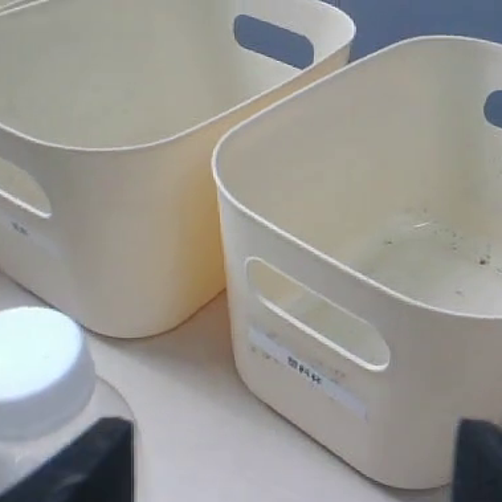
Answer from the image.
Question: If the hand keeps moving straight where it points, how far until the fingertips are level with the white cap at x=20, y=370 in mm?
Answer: ~68 mm.

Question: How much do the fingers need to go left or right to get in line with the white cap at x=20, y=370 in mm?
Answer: 79 mm left.

